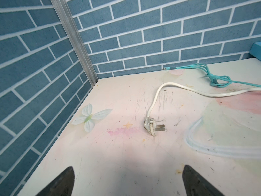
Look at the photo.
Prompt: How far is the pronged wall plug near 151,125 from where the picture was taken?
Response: 23.3 centimeters

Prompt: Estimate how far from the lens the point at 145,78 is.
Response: 40.4 centimeters

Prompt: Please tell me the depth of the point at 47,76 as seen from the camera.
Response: 33.0 centimeters

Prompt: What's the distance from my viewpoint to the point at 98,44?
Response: 41.0 centimeters

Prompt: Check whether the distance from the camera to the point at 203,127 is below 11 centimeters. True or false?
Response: false

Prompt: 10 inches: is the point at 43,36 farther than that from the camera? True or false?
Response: true

